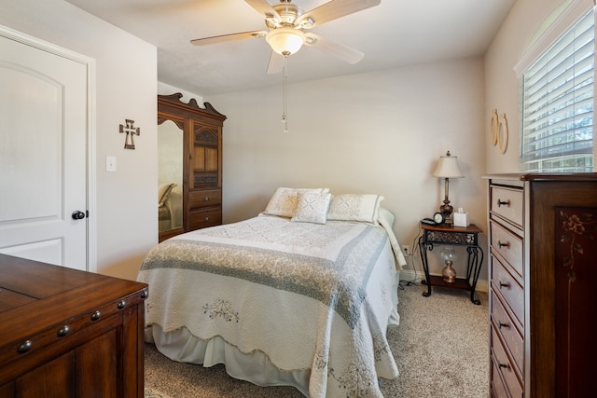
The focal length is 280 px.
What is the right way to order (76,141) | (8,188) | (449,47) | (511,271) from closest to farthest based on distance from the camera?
1. (511,271)
2. (8,188)
3. (76,141)
4. (449,47)

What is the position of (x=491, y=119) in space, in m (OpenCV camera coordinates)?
(1.83, -0.75, 2.64)

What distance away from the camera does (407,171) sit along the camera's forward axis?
3162 millimetres

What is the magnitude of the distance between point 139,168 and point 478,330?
10.3 feet

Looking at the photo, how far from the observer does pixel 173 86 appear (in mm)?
3777

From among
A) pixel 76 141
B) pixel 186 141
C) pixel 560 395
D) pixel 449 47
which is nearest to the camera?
pixel 560 395

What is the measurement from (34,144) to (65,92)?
43 centimetres

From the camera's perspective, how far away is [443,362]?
5.79 ft

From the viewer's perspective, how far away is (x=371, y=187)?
130 inches

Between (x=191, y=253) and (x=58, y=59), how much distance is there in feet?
5.45

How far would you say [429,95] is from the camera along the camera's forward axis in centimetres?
305

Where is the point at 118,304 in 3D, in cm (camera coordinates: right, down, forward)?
(-42, 25, 65)

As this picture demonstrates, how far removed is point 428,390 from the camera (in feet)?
5.01

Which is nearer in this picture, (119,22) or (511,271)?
(511,271)

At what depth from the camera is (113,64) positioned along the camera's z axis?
230cm

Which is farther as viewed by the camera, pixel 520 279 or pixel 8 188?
pixel 8 188

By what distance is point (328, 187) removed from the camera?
3521 millimetres

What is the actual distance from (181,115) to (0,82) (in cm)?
172

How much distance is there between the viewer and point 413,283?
307 centimetres

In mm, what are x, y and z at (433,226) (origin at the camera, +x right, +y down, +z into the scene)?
(1322, 274, 2736)

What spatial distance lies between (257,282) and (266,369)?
0.47 m

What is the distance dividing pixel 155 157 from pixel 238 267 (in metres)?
1.70

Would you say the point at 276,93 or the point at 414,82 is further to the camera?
the point at 276,93
